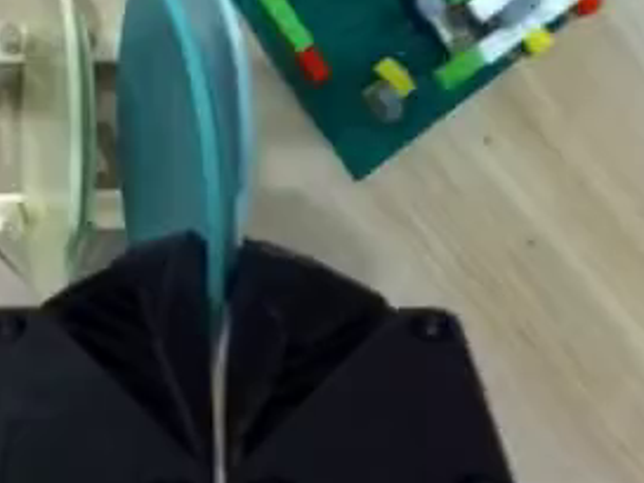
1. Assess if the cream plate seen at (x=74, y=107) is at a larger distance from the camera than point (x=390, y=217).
no
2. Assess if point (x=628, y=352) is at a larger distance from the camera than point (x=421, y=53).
yes
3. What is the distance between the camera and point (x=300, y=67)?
375 mm
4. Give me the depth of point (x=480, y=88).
406 mm
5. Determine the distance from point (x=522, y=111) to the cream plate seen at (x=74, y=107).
244 mm
